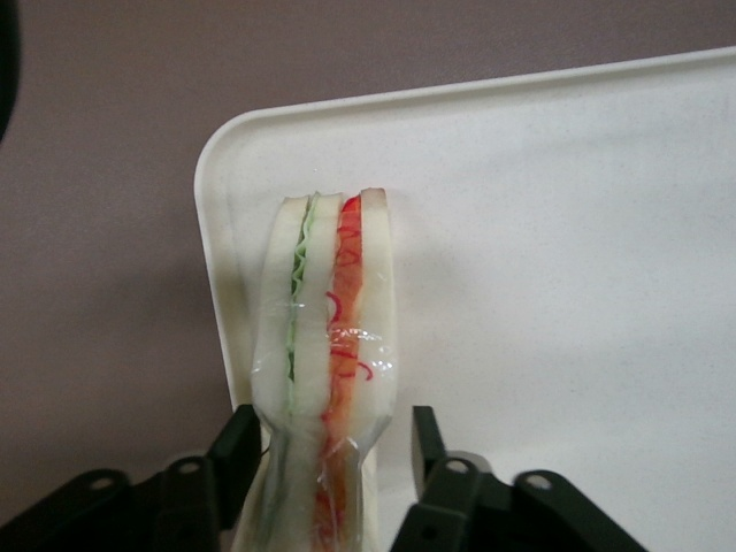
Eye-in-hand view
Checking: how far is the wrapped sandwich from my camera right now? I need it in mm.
around 145 mm
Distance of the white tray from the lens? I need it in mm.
around 202 mm
